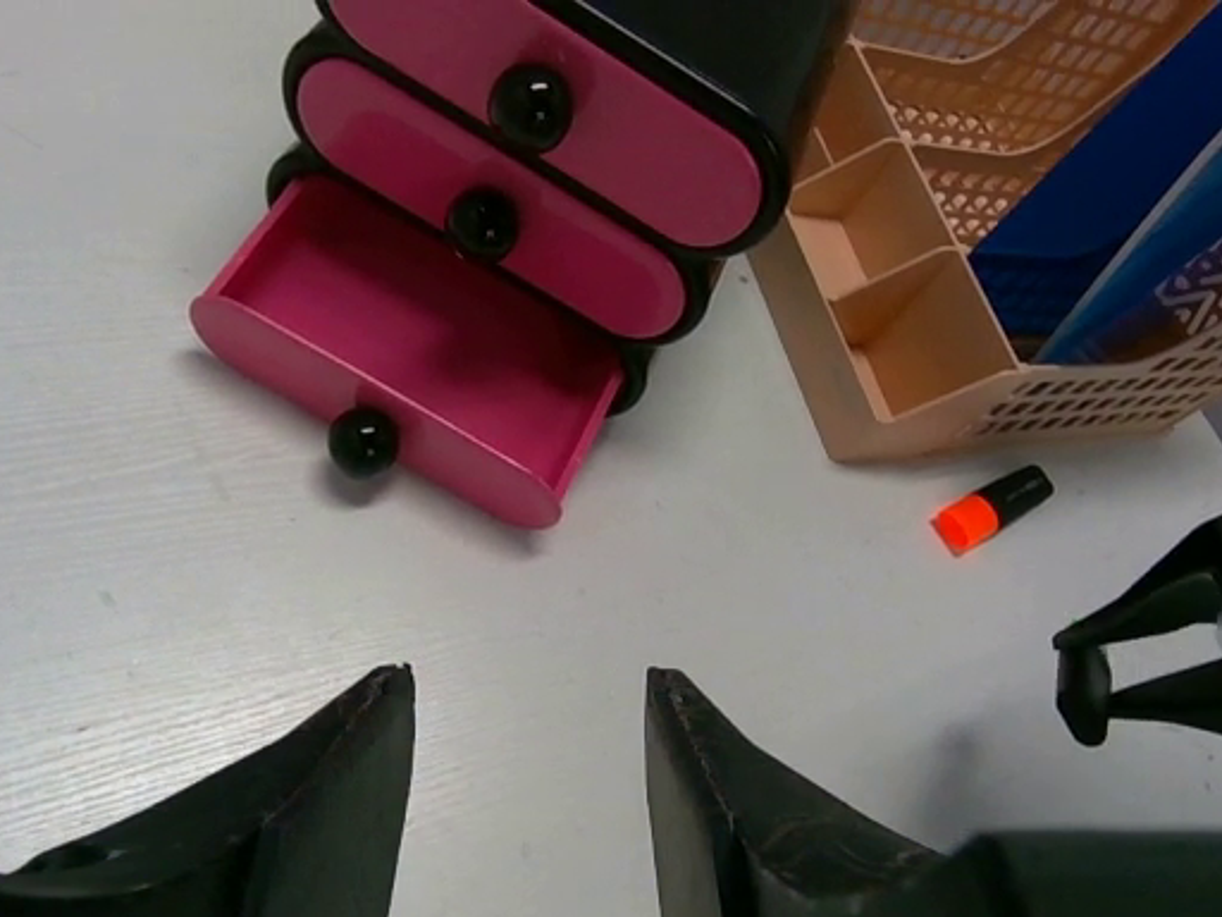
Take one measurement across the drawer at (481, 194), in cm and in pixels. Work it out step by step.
True size ~ 19.3 cm
Opposite edges: (286, 73), (694, 326)
Size in the image = sqrt((694 - 286)**2 + (326 - 73)**2) = 480 px
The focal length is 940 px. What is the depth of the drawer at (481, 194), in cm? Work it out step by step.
Distance = focal length * true size / size in the image = 940 * 19.3 / 480 = 37.8 cm
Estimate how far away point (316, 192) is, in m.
0.421
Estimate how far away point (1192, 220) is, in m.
0.453
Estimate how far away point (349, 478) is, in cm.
41.6
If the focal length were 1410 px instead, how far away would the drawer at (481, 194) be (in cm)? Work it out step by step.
Distance = focal length * true size / size in the image = 1410 * 19.3 / 480 = 56.7 cm
